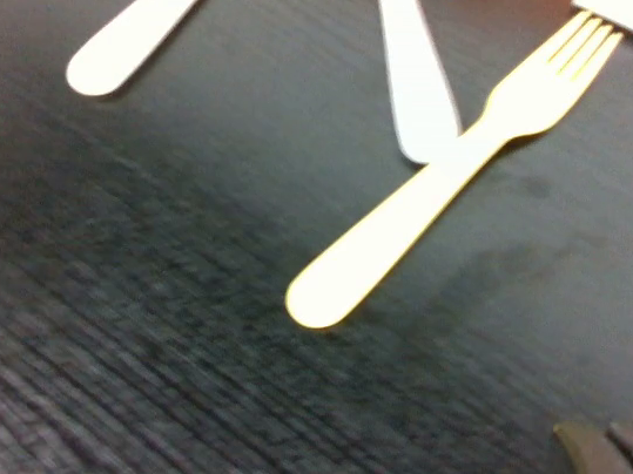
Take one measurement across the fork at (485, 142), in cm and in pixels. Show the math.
Physical size ≈ 18.4 cm
Endpoints: (297, 322), (609, 25)
Size in the image = √((609 − 297)² + (322 − 25)²) = 431 px
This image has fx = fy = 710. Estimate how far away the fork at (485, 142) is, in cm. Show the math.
Depth = focal length × physical size / size in the image = 710 × 18.4 / 431 = 30.3 cm
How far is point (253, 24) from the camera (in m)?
0.318
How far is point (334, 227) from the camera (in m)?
0.287
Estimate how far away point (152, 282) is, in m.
0.285
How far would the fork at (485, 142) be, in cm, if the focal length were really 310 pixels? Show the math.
Depth = focal length × physical size / size in the image = 310 × 18.4 / 431 = 13.2 cm
